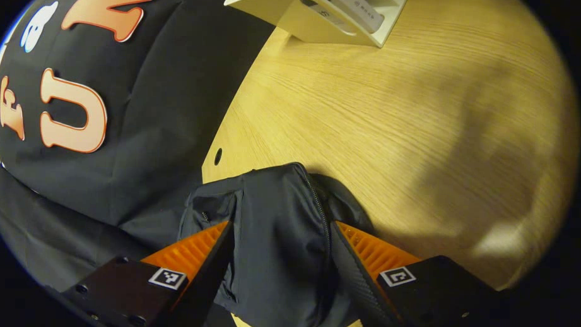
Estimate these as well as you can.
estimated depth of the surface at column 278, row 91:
41.2cm
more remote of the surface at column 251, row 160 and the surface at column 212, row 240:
the surface at column 251, row 160
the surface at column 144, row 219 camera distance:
78.9cm
